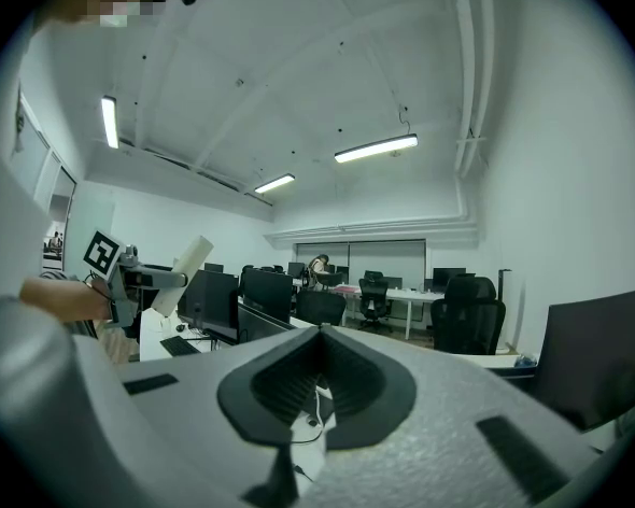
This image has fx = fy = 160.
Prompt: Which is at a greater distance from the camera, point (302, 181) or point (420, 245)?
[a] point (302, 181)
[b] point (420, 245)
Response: a

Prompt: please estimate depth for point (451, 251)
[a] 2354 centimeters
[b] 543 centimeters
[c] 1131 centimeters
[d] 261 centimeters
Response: d

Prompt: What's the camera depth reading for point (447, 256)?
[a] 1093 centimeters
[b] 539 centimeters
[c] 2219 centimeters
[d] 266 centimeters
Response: d

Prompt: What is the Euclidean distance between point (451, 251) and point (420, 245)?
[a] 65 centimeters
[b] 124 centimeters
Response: a

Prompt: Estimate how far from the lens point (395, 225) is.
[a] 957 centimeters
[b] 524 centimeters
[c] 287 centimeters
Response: c

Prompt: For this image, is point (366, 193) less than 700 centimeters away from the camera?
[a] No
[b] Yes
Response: b

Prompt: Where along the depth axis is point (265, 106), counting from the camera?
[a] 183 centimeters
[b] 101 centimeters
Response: a

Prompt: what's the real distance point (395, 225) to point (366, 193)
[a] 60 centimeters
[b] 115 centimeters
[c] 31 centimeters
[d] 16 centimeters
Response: b

